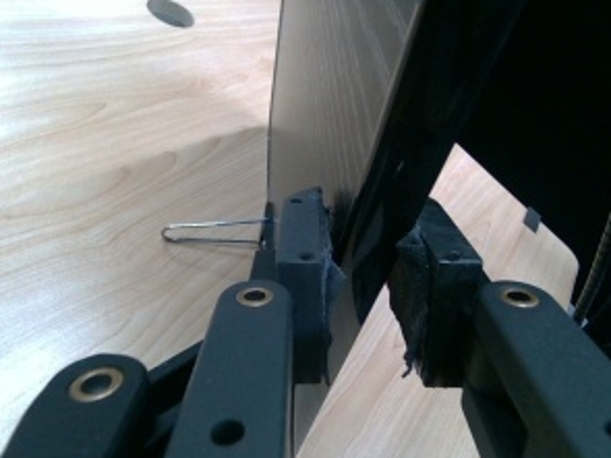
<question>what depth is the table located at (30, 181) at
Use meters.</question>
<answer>Approx. 0.279 m.</answer>
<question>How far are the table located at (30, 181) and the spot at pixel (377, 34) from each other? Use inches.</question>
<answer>Approx. 10.6 in.</answer>
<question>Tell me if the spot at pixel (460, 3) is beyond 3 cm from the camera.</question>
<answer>Yes.</answer>
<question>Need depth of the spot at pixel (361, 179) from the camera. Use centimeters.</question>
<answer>Approx. 8.6 cm.</answer>
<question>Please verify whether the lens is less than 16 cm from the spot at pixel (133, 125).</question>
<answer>No.</answer>
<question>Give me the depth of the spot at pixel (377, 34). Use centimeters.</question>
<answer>Approx. 8.2 cm.</answer>
